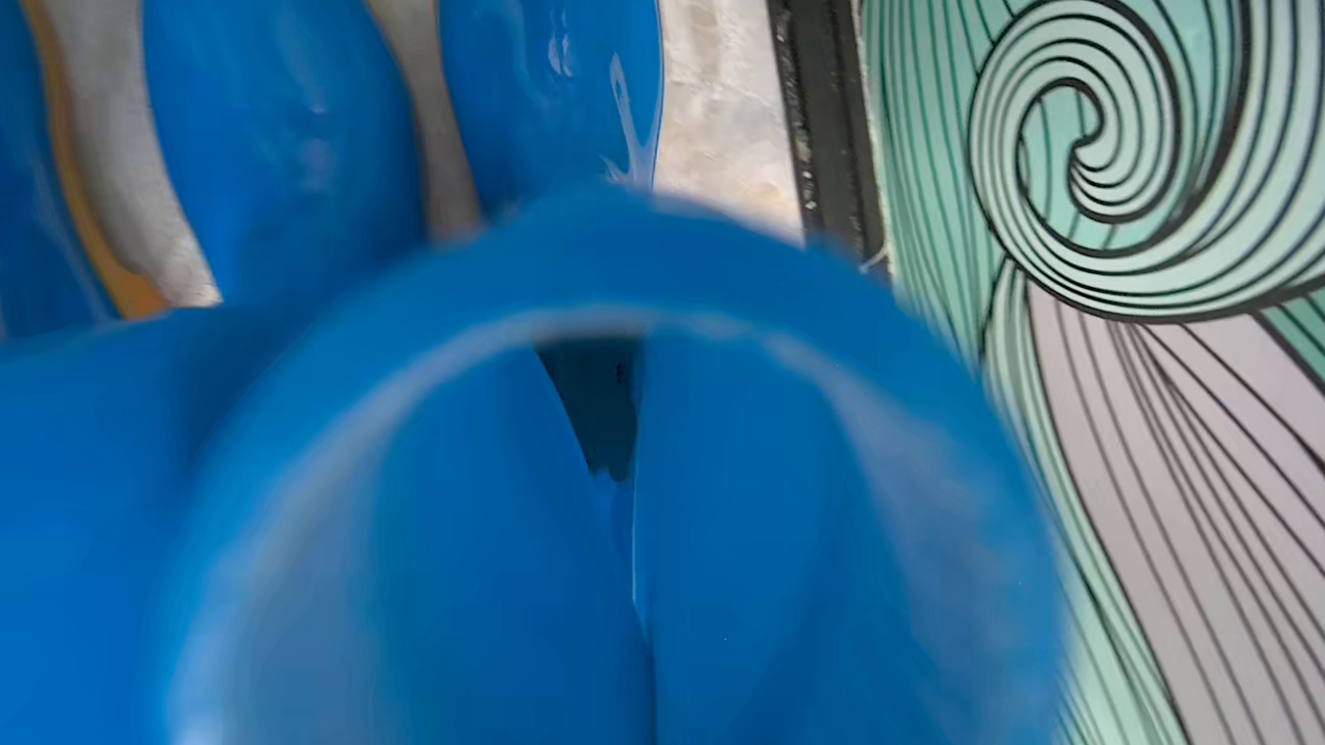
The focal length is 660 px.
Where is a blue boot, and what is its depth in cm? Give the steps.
Pixel: (278, 82)
Opposite edges: (158, 132), (394, 56)
Size in pixels = sqrt((394 - 158)^2 + (132 - 56)^2) = 248 px
Real size: about 8.3 cm
Depth = focal length * real size / size in pixels = 660 * 8.3 / 248 = 22.1 cm
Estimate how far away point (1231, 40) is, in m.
0.20
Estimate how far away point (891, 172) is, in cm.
37.2
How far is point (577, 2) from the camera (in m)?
0.23
